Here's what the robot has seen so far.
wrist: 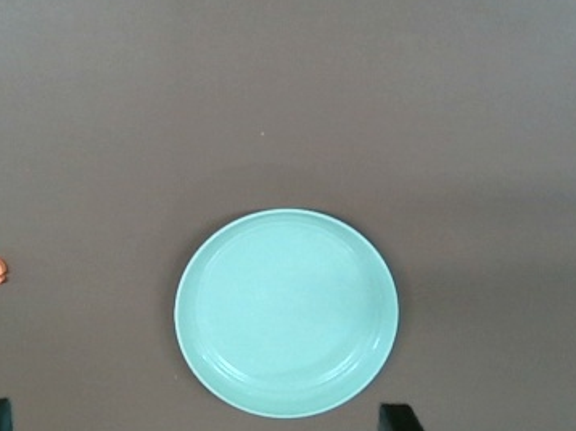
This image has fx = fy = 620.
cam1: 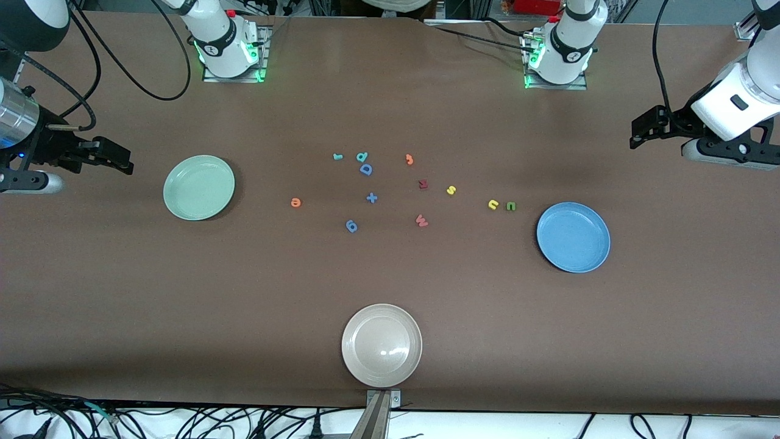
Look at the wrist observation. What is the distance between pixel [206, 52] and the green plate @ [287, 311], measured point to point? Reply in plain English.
The distance of pixel [206, 52] from the green plate @ [287, 311] is about 24.3 cm.
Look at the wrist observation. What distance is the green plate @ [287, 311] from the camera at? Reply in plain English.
The distance from the camera to the green plate @ [287, 311] comes out to 57.7 cm.
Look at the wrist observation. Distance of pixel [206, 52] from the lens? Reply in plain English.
In camera coordinates, pixel [206, 52] has a depth of 52.0 cm.
